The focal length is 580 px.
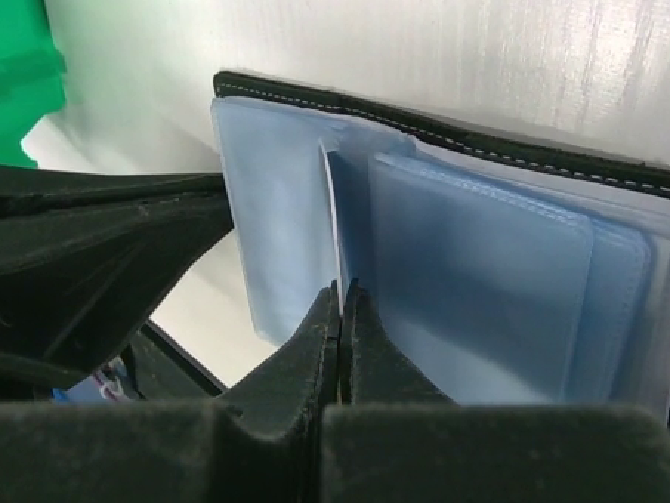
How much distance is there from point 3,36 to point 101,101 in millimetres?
46

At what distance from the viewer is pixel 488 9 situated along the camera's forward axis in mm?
108

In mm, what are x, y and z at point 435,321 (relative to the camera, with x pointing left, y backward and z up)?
(-25, -145, -17)

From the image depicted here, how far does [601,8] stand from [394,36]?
4.8cm

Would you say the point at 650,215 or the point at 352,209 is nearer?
the point at 650,215

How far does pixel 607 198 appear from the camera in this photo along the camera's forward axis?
103mm

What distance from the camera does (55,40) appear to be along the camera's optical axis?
27.5 cm

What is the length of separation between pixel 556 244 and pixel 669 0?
46 mm

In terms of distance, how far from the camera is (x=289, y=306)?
195mm

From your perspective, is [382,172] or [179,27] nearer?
[382,172]

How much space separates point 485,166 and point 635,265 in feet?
0.117

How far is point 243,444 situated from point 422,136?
0.102m

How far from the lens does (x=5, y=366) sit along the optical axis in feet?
0.586

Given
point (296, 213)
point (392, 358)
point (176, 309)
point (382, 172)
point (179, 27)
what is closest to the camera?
point (392, 358)

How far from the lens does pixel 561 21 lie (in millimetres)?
99

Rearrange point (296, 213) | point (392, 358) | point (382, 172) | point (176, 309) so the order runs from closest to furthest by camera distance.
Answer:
point (392, 358)
point (382, 172)
point (296, 213)
point (176, 309)

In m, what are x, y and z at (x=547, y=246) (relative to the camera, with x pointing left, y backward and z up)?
(-0.042, -0.112, 0.001)

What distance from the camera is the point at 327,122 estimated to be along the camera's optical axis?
14.8 cm

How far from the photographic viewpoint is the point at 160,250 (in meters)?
0.197

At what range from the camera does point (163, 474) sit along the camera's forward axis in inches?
1.29

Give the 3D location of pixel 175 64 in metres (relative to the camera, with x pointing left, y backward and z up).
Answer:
(0.056, -0.204, 0.066)

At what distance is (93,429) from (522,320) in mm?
104

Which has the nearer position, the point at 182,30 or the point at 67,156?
the point at 182,30
